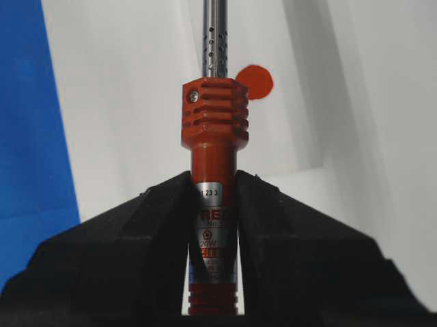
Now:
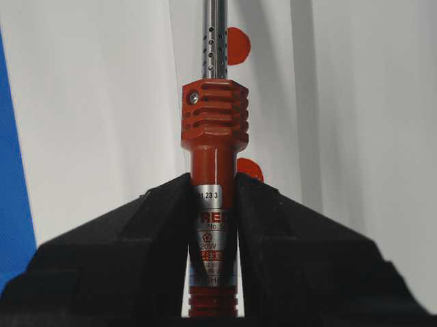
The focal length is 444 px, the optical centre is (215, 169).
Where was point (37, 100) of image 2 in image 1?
[71, 51]
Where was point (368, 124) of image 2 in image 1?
[368, 38]
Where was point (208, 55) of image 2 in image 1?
moved
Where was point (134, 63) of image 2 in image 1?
[154, 9]
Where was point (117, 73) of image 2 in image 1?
[140, 20]
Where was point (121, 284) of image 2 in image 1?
on the gripper
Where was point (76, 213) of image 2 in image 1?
[108, 148]
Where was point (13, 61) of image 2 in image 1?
[50, 21]
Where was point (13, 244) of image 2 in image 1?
[51, 185]
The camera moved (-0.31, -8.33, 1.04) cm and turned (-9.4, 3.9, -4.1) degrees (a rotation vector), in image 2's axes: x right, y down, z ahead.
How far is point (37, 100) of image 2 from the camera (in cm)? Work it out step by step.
In image 1: (71, 51)
Lens distortion: small
With the camera's turn undone = (71, 51) rotated by (9.4, -3.9, 4.1) degrees = (39, -48)
Parallax in y = -48 − 100 = -148 px
Pixels from centre = -48 − 169 = -217 px
Depth = (focal length × move down − pixels from centre × move ahead) / parallax = (444 × (-8.33) − (-217) × 1.04) / (-148) = (-3698.52 − (-225.68)) / (-148) = -3472.84 / (-148) = 23.5 cm
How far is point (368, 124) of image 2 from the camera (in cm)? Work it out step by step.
In image 1: (368, 38)
Lens distortion: small
With the camera's turn undone = (368, 38) rotated by (9.4, -3.9, 4.1) degrees = (355, -31)
Parallax in y = -31 − 124 = -155 px
Pixels from centre = -31 − 169 = -200 px
Depth = (focal length × move down − pixels from centre × move ahead) / parallax = (444 × (-8.33) − (-200) × 1.04) / (-155) = (-3698.52 − (-208)) / (-155) = -3490.52 / (-155) = 22.5 cm
